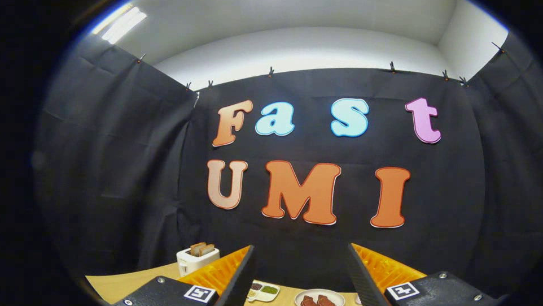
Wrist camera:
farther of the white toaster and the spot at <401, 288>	The white toaster.
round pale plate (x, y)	<319, 301>
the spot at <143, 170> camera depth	92.8cm.
